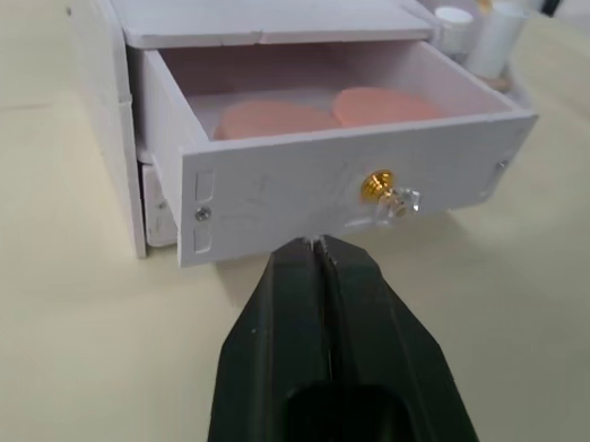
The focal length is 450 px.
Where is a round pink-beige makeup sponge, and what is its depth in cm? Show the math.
Pixel: (253, 118)
Edges: (220, 122), (323, 112)
Apparent size = √((323 - 220)² + (122 - 112)²) = 103 px
Physical size ≈ 4.2 cm
Distance from the camera = focal length · physical size / apparent size = 450 · 4.2 / 103 = 18.3 cm
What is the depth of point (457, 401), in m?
0.06
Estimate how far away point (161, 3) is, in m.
0.20
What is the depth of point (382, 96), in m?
0.20
